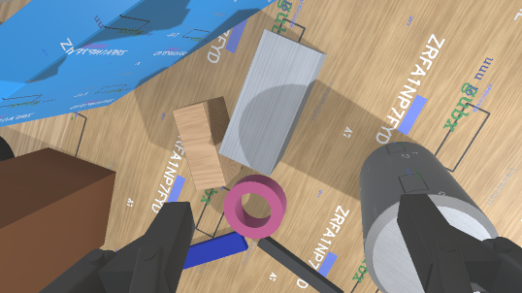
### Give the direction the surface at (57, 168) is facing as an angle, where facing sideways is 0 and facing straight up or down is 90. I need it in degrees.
0°

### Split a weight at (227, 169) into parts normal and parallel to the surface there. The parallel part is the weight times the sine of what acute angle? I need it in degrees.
90°

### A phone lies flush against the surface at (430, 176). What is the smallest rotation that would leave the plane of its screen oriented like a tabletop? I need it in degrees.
90°

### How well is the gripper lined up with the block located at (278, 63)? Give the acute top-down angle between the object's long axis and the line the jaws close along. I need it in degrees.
65°

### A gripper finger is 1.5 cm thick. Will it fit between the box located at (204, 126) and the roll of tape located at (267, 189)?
no

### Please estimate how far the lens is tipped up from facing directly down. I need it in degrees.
20°

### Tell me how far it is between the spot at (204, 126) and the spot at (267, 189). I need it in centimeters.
7.6 cm

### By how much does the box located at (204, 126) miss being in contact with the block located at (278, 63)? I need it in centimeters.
0.5 cm

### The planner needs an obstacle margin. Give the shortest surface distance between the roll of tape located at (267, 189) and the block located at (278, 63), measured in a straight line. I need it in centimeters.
2.3 cm

